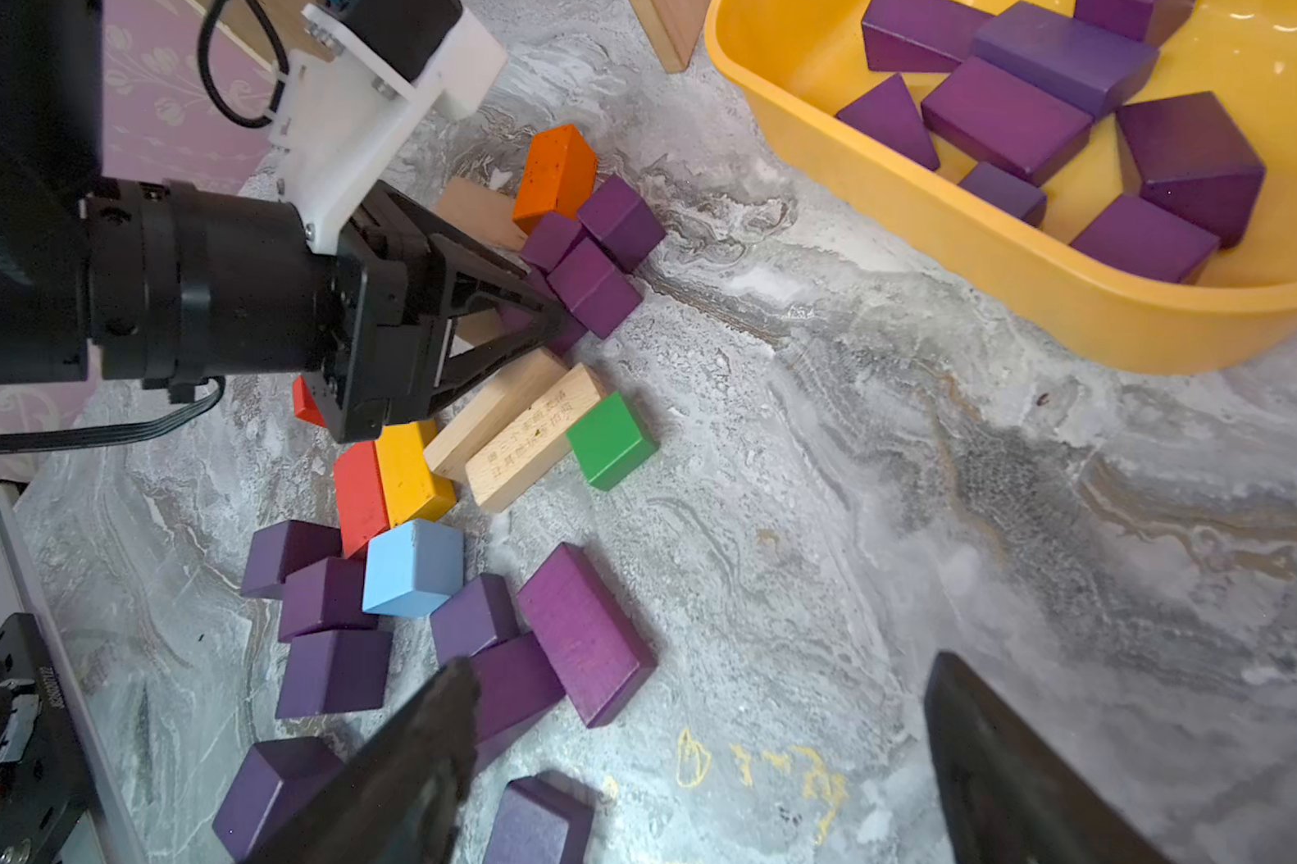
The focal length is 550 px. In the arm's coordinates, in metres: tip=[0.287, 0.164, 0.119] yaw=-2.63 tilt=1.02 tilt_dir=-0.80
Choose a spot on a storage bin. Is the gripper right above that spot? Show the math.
Storage bin: at (1012, 291)
Going straight down, the gripper lands at: (822, 695)
Error right in the picture ~ 0.081 m
Error up in the picture ~ 0.109 m
Picture right, in the arm's axes = (cos(yaw), sin(yaw)) = (cos(-2.63), sin(-2.63)) = (-0.872, -0.490)
Picture up, in the arm's axes = (-sin(yaw), cos(yaw)) = (0.490, -0.872)
Move = error right * picture right + error up * picture up = 0.081 * (-0.872, -0.490) + 0.109 * (0.490, -0.872) = (-0.017, -0.135) m
New position = tip + move = (0.287, 0.164) + (-0.017, -0.135) = (0.270, 0.029) m
Distance to move = sqrt((-0.017)**2 + (-0.135)**2) = 0.136 m
Lined up (within 0.02 m)? 0.136 >= 0.02, so no
